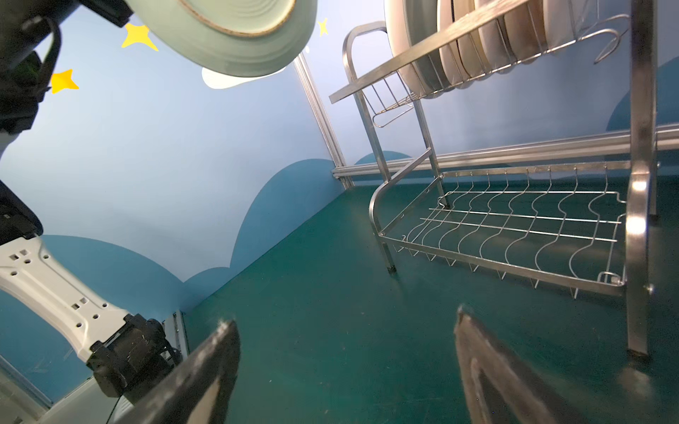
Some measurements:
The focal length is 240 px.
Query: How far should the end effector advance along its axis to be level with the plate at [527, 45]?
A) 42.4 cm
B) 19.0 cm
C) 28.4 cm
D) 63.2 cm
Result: B
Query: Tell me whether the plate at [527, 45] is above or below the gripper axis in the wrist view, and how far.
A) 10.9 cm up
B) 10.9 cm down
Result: A
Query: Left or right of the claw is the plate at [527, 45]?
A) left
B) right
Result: B
